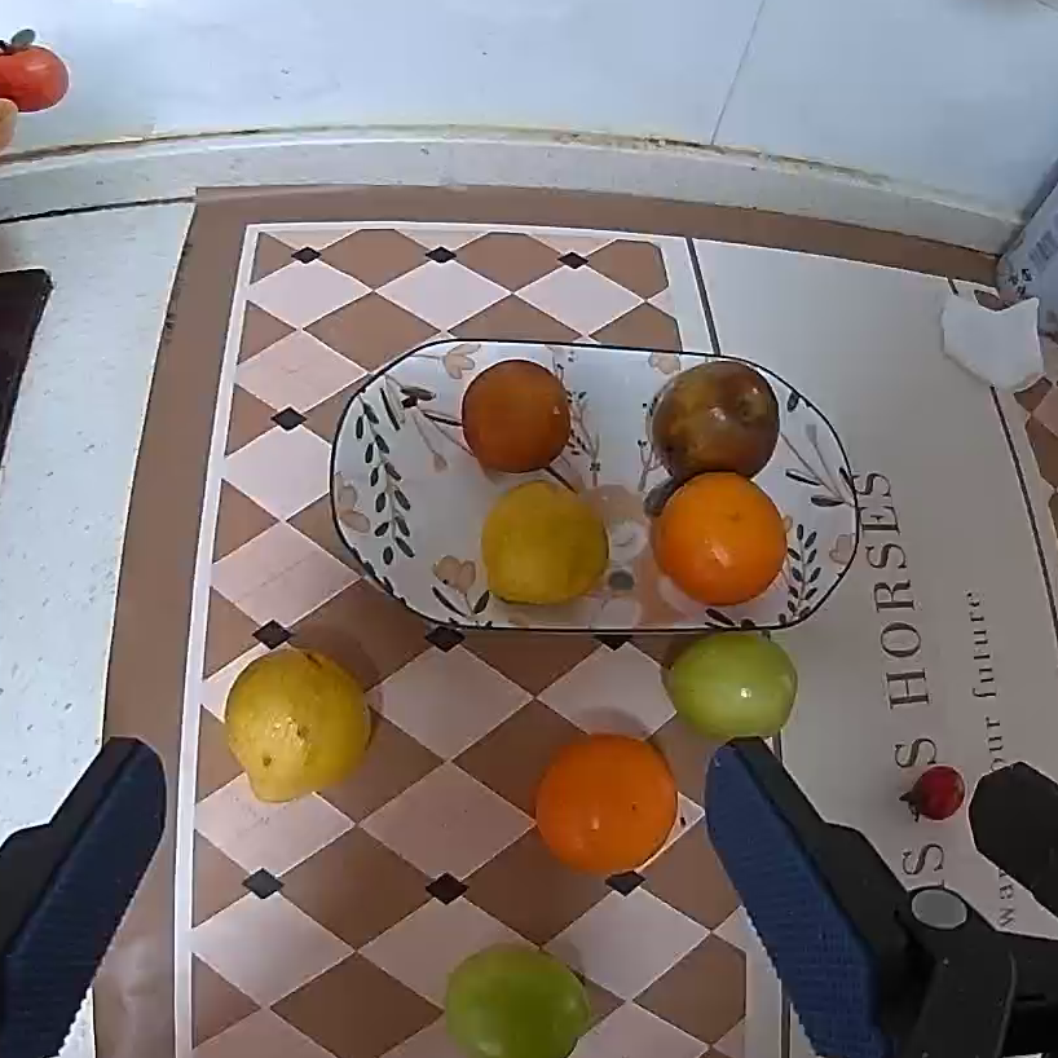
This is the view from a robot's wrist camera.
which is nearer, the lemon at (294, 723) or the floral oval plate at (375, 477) The lemon is closer to the camera.
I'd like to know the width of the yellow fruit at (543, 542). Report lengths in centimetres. Maybe 6 centimetres.
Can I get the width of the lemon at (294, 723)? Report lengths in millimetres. About 61 millimetres, judging by the image.
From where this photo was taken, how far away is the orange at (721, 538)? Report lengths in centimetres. 34 centimetres or so.
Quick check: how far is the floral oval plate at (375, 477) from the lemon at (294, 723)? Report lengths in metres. 0.14 metres
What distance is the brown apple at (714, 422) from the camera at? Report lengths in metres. Roughly 0.36 metres.
